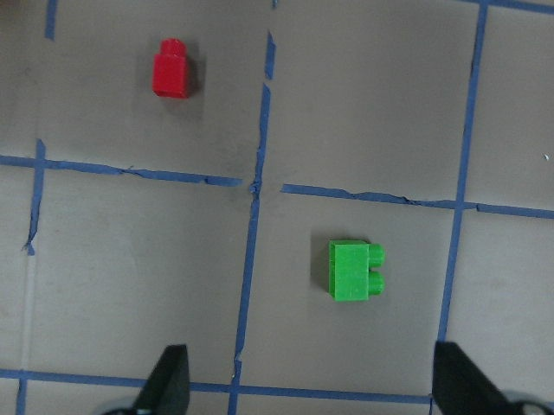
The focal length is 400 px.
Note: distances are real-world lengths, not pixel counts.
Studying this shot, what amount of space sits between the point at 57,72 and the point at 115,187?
13.8 cm

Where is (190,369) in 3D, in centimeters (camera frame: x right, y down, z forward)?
(-10.3, 18.8, 46.7)

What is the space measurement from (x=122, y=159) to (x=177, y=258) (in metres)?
0.126

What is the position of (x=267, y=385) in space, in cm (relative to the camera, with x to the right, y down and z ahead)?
(-1.4, 21.0, 47.5)

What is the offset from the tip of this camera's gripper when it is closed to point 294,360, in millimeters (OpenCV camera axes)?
(7, 122, 314)

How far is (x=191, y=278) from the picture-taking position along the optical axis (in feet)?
1.508

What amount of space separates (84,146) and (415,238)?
38.9cm

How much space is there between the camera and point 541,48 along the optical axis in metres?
0.467

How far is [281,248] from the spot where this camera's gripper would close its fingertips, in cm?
30.3

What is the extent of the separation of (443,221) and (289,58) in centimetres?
25.9

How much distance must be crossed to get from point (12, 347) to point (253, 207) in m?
0.315

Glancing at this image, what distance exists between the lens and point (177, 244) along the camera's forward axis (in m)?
0.456

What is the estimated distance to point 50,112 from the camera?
436 millimetres

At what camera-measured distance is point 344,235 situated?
1.531 feet

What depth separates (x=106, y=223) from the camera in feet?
1.473

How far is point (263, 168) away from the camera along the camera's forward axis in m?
0.455

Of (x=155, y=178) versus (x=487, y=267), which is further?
(x=487, y=267)

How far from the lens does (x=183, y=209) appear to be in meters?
0.453

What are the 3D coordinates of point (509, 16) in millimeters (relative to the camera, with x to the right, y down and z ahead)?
(266, -220, 461)

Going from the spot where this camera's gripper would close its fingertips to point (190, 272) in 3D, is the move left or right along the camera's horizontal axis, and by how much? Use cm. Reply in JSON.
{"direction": "left", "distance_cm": 11.3}

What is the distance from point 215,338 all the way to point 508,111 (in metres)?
0.432

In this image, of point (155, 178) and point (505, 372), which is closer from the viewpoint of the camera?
point (155, 178)

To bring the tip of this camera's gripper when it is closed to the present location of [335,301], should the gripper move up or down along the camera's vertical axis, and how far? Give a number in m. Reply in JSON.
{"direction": "down", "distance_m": 0.052}

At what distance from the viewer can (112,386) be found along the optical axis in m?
0.463
